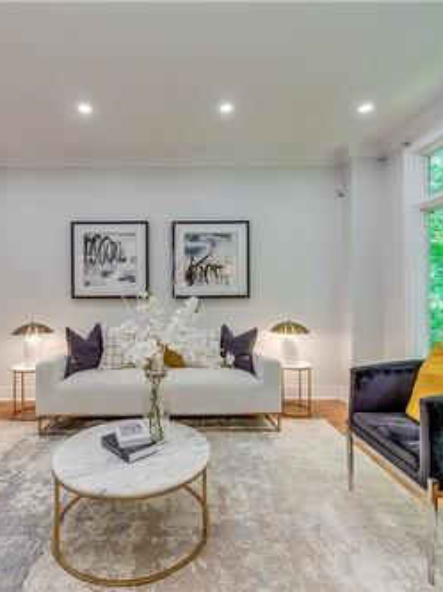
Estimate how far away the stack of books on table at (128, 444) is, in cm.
191.5
